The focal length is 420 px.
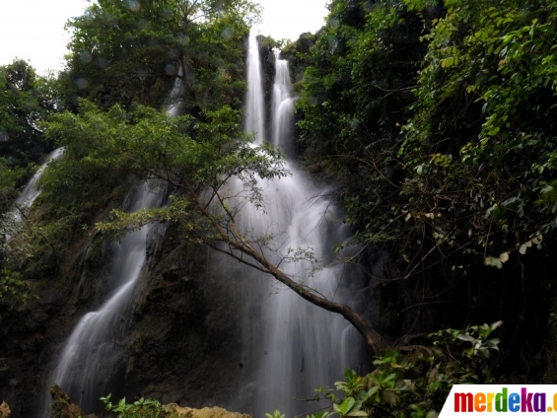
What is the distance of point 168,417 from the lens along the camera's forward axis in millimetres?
4934

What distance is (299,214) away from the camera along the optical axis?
10.7 meters

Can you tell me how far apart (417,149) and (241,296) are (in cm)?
520

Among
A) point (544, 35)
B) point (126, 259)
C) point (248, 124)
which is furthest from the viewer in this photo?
point (248, 124)

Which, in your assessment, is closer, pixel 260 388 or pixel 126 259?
pixel 260 388

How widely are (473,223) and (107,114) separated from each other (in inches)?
349

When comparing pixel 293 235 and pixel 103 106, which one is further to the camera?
pixel 103 106

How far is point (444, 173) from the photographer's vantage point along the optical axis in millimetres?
4586

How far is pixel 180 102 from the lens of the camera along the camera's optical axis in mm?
14256

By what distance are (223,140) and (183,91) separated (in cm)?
633

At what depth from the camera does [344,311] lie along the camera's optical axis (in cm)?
582

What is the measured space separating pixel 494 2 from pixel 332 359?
20.0 ft

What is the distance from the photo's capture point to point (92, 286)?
11.4 m

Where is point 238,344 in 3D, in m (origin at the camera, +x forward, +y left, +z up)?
(8.63, 0.83, -2.78)

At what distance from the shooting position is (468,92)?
4619 mm

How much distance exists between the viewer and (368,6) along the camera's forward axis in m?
9.23

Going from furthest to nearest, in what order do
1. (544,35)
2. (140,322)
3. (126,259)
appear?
(126,259)
(140,322)
(544,35)

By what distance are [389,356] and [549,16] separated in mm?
3137

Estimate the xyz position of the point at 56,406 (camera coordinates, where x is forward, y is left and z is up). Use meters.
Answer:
(6.91, 3.61, -3.22)

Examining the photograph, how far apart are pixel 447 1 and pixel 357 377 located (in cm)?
442

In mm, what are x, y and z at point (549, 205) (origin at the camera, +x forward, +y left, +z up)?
(3236, -2113, 27)

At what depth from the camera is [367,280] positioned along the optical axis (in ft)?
26.8

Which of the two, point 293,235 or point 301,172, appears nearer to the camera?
point 293,235
